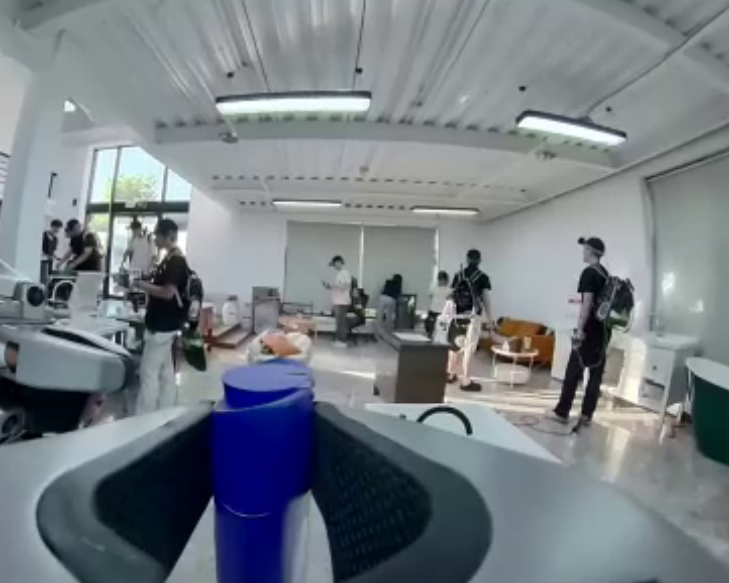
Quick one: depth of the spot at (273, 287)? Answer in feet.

18.1 ft.

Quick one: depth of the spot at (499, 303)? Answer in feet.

21.6 ft.

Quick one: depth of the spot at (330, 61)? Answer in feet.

6.5 ft.

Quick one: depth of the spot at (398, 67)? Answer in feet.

6.9 ft.

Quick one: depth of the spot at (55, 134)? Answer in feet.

3.9 ft.

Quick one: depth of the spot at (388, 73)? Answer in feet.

7.2 ft.

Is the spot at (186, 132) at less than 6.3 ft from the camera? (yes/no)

No.

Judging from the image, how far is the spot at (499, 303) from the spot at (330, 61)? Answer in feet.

19.2 ft.

